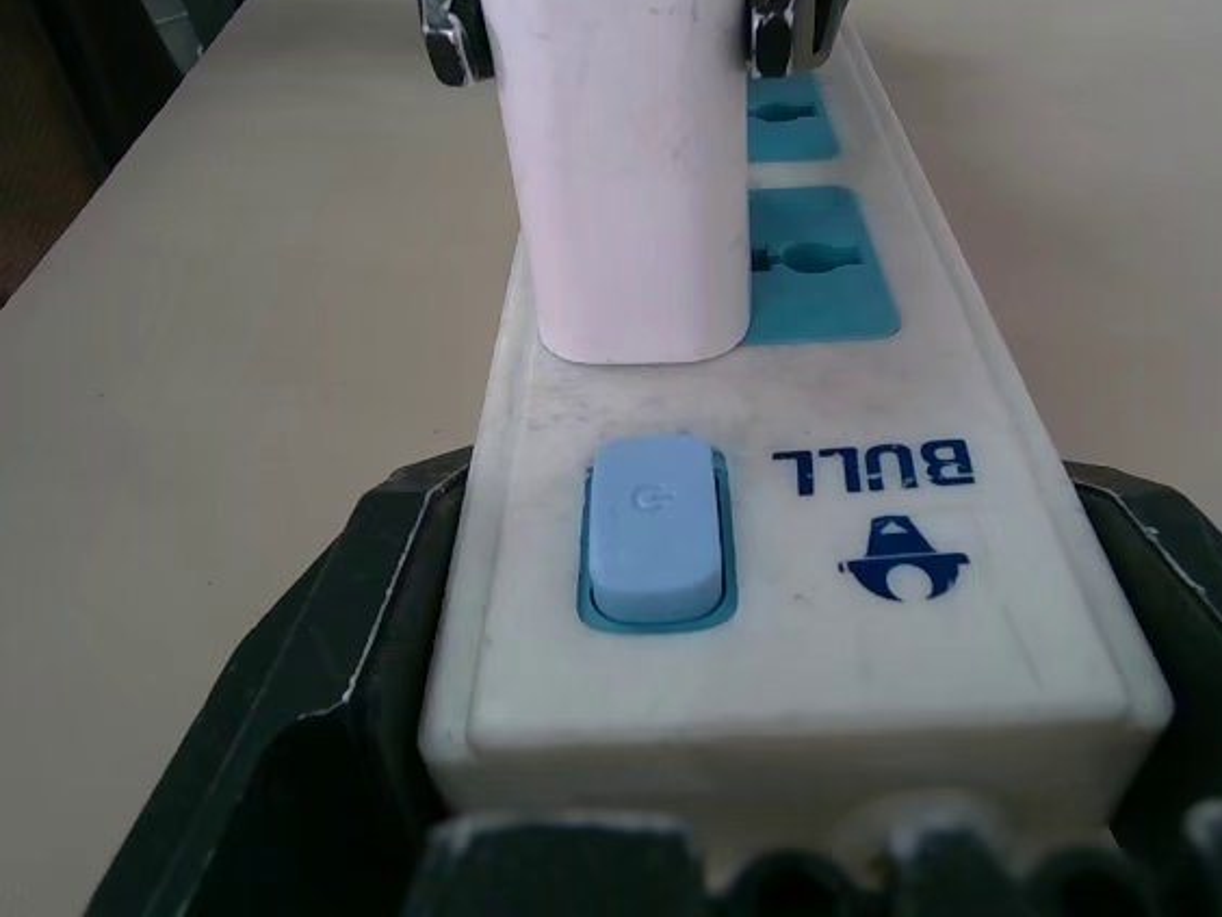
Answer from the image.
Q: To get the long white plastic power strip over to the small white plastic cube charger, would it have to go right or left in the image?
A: left
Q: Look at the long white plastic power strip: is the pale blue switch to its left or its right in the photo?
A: left
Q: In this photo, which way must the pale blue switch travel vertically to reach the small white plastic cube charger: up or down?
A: up
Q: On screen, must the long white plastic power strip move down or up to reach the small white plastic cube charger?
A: up
